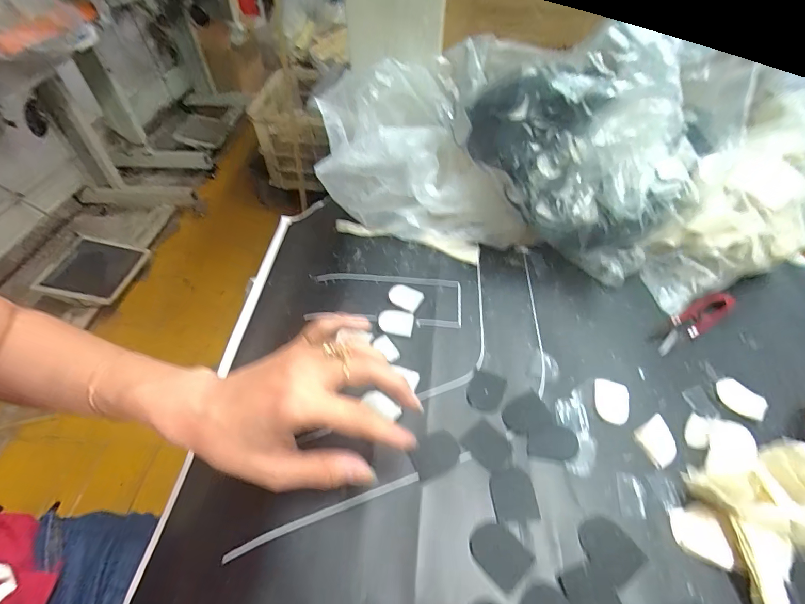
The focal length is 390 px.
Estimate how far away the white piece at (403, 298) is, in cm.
36.8
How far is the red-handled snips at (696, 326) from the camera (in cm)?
34.3
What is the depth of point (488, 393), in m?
0.302
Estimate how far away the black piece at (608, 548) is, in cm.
23.0
